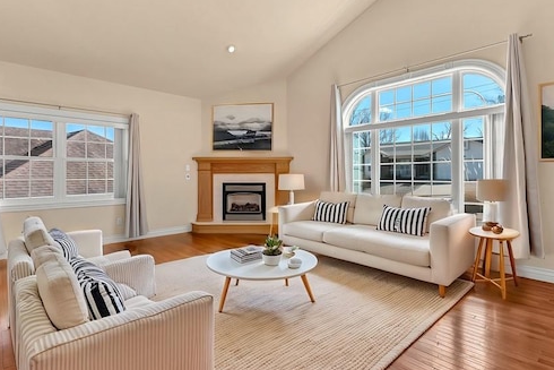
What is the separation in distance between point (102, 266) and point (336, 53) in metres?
4.40

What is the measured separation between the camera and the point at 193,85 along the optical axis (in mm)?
5527

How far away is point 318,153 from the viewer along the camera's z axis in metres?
5.27

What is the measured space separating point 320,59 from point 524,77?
9.85 feet

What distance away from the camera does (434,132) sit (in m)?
3.98

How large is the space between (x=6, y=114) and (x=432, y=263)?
18.1ft

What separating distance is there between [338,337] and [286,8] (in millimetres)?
3922

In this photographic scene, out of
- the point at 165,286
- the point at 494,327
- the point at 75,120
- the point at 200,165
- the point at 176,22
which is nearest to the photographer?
the point at 494,327

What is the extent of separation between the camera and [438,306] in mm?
2601

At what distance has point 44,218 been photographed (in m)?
4.61

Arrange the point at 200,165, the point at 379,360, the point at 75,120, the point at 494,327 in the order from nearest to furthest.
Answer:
1. the point at 379,360
2. the point at 494,327
3. the point at 75,120
4. the point at 200,165

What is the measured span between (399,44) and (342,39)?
1058 mm

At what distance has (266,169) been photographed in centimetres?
580

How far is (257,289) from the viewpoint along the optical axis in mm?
3054

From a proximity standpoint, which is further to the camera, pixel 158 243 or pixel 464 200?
pixel 158 243

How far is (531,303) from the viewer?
8.59 ft

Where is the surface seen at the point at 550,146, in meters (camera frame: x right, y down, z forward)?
(2.77, -0.39, 3.00)

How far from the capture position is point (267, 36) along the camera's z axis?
4521mm

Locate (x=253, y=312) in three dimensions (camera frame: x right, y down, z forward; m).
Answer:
(-0.18, 1.04, 2.58)

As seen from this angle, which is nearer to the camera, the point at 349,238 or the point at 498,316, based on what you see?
the point at 498,316

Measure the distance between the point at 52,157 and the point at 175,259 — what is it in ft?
8.11

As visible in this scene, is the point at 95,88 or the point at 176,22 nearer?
the point at 176,22

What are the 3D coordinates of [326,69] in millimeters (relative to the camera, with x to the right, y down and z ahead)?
(839, -1952, 5116)
